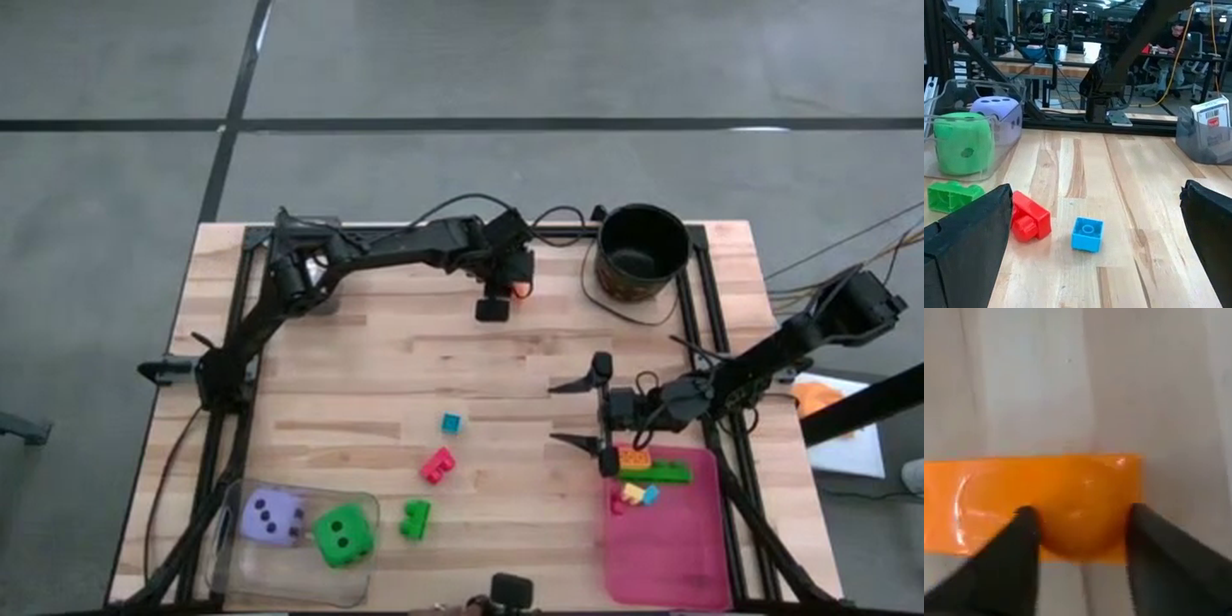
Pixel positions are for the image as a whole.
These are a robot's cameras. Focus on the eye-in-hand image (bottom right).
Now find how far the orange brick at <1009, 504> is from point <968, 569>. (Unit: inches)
About 1.5 inches.
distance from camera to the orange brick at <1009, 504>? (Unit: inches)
About 4.3 inches.
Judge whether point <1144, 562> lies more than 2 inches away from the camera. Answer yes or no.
Yes.
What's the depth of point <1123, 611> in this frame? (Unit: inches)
About 5.5 inches.
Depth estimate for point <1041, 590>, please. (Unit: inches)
About 5.7 inches.
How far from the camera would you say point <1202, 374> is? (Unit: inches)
About 5.6 inches.
